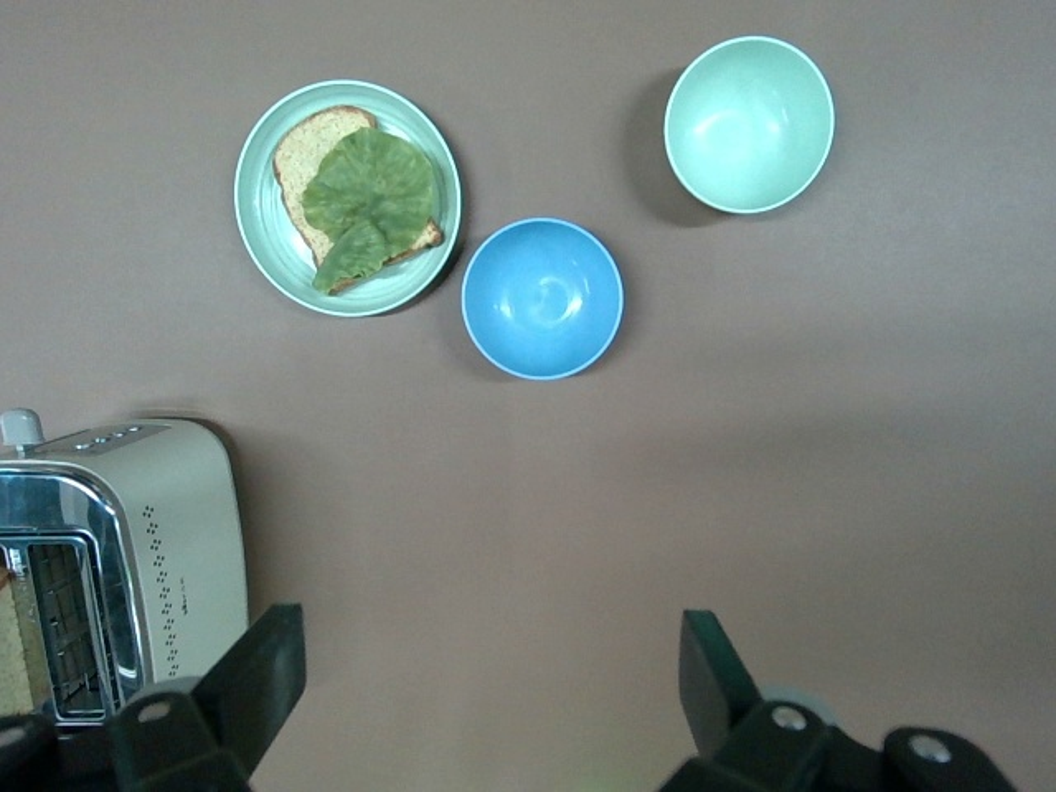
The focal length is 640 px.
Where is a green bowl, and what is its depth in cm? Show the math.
Location: (749, 119)
Opposite edges: (749, 37), (749, 212)
Apparent span = 212 − 37 = 175 px
Physical span ≈ 13.6 cm
Distance from the camera = focal length × physical span / apparent span = 640 × 13.6 / 175 = 49.7 cm
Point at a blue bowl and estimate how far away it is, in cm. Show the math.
Location: (540, 287)
Opposite edges: (462, 298), (622, 298)
Apparent span = 622 − 462 = 160 px
Physical span ≈ 13.5 cm
Distance from the camera = focal length × physical span / apparent span = 640 × 13.5 / 160 = 54.0 cm
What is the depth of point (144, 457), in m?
0.502
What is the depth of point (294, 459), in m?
0.621
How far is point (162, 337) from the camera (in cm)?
60.3
